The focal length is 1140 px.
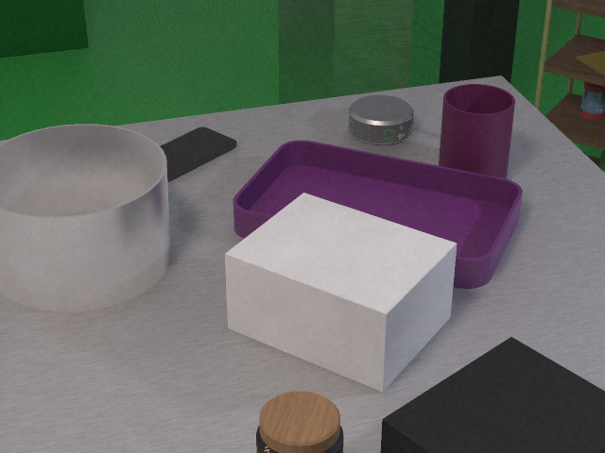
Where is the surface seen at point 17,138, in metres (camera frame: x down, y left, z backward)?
(-0.096, 0.311, -1.241)

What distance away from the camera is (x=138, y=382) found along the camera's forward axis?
1.069 metres

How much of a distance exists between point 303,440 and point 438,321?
0.302m

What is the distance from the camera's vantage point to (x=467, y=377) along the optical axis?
3.248 feet

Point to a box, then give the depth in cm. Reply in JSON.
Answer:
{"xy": [340, 289], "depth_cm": 104.0}

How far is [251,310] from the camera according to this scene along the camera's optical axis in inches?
43.56

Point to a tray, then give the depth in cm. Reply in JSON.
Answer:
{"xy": [391, 197], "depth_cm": 135.1}

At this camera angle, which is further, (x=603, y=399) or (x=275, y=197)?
(x=275, y=197)

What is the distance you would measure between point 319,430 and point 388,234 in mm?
296

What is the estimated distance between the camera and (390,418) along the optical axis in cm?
94.6

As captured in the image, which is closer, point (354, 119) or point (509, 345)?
point (509, 345)

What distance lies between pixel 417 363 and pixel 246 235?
281 mm

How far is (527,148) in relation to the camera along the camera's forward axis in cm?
146.2

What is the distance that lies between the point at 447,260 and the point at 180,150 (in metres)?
0.469

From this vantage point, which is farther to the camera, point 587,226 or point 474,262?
point 587,226

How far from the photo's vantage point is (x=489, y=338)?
1127 mm

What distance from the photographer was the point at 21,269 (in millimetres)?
1144

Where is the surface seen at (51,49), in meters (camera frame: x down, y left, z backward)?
(-0.593, 0.840, -3.812)

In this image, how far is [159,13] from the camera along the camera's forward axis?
4113 millimetres
